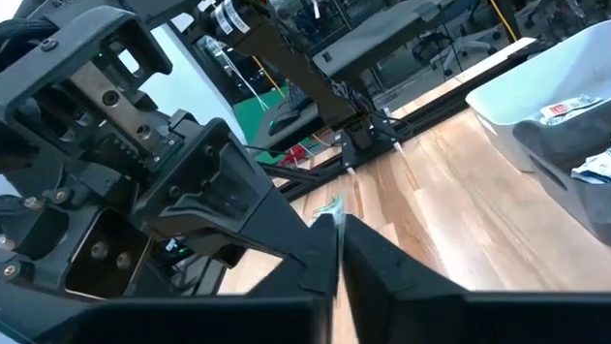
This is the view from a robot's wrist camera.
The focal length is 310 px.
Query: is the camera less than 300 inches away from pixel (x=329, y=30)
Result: Yes
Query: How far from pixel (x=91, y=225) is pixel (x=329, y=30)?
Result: 138.7 inches
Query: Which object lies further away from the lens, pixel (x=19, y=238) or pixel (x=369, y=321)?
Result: Pixel (x=19, y=238)
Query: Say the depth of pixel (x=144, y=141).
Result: 5.6 inches
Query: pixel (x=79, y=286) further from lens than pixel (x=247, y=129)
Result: No
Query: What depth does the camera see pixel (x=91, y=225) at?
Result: 5.8 inches
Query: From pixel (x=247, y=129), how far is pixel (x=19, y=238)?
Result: 142.3 inches
